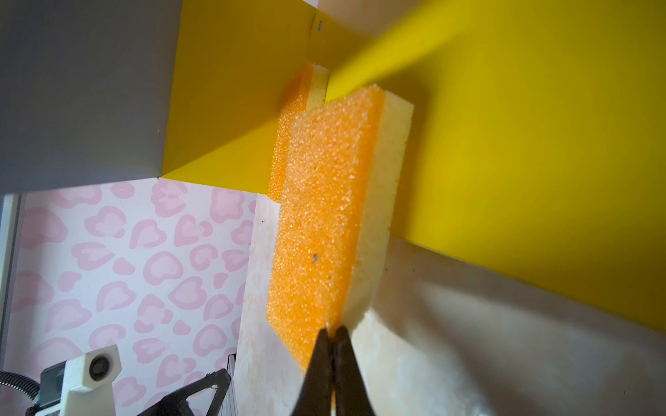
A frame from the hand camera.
Am I right that the surface at [478, 228] is closer to the camera than the surface at [187, 267], or not? yes
Quick one: the surface at [305, 260] nearer the lens than the surface at [61, 304]? yes
I need to know which is nearer the camera, the surface at [237, 268] or the surface at [450, 181]. surface at [450, 181]
So how far is the surface at [305, 260] from the surface at [478, 228] in centimetres? Roughly is fine. 7
Give the depth of the surface at [434, 291] relative to the camera. (Unit: centimetres) Roughly is fine. 10
